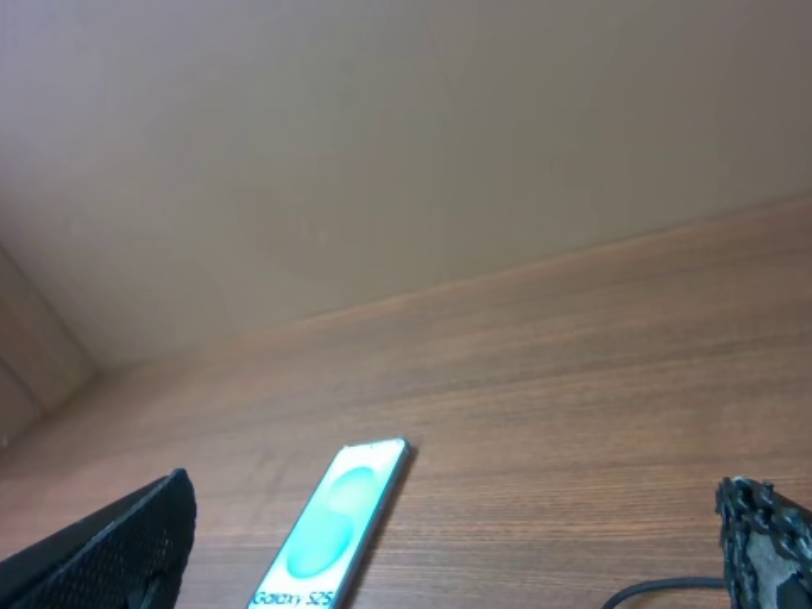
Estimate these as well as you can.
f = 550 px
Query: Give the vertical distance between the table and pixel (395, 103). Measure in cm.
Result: It's 22 cm up.
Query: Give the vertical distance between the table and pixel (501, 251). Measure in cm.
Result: Its height is 2 cm.
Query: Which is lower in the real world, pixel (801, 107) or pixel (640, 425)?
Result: It's pixel (640, 425).
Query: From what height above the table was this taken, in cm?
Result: The camera is at 25 cm.
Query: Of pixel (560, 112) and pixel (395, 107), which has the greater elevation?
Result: It's pixel (395, 107).
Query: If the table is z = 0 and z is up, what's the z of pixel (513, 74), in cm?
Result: It's 20 cm up.
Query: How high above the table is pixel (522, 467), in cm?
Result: Its height is 0 cm.
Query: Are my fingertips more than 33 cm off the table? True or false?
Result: False
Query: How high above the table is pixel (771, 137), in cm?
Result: It's 6 cm up.
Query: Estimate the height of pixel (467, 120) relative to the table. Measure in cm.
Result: It's 18 cm up.
